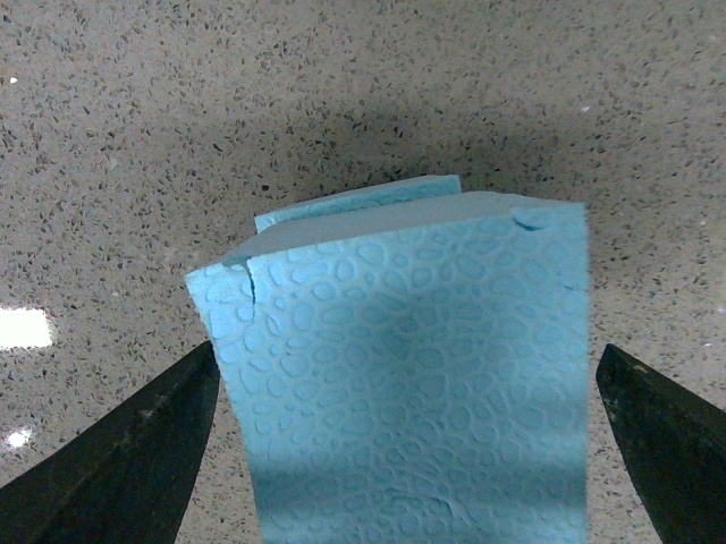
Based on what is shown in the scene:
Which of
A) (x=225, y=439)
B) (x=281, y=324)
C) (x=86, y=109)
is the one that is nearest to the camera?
(x=281, y=324)

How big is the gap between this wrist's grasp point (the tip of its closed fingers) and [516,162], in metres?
0.118

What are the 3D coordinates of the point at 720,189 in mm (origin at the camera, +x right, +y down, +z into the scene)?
(150, -37, 187)

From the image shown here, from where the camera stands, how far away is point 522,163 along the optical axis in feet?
0.604

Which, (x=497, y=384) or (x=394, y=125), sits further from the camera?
(x=394, y=125)

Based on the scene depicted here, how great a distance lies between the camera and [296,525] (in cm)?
7.6

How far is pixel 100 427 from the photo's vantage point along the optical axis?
0.071 meters

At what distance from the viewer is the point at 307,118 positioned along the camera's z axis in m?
0.180

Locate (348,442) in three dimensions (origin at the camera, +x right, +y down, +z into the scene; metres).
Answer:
(-0.002, 0.027, 0.073)

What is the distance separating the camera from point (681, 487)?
7.8 cm

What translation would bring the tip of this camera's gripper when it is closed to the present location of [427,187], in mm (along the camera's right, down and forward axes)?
(8, -44, 23)

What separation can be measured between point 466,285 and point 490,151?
0.131 meters

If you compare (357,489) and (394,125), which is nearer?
(357,489)

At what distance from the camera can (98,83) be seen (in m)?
0.176

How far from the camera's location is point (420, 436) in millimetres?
73

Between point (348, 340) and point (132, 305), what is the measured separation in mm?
153

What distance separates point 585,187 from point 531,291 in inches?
5.54

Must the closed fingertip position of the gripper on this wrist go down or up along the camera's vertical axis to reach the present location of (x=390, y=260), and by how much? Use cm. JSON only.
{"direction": "up", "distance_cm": 2.1}

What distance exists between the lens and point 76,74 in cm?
17.5

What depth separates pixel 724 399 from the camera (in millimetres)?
201

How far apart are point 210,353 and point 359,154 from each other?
0.114 m

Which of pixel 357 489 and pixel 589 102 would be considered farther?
pixel 589 102

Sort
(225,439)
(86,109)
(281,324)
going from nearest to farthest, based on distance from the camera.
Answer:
(281,324) → (86,109) → (225,439)

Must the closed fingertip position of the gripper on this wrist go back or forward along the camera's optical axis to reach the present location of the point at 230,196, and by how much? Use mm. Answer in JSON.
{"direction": "forward", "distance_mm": 83}

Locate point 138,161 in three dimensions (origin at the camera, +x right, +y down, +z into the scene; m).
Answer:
(-0.090, -0.047, 0.181)

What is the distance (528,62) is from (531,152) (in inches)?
1.37

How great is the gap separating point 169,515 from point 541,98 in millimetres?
186
